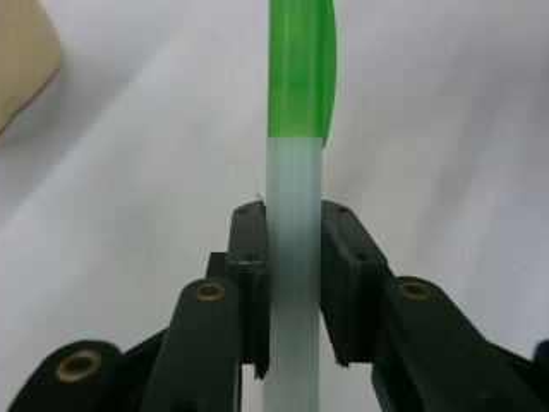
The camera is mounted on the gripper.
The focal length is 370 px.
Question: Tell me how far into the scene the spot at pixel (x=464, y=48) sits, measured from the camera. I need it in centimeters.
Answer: 25.3 cm

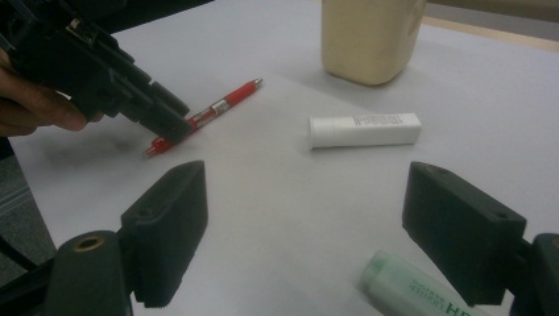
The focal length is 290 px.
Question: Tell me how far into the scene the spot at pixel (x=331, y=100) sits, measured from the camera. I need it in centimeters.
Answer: 29.3 cm

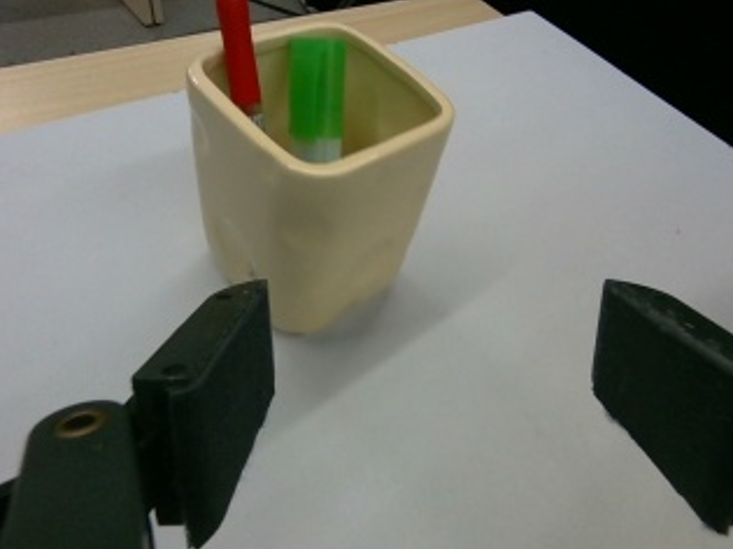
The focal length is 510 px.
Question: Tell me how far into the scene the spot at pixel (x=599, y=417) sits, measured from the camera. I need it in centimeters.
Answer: 25.3 cm

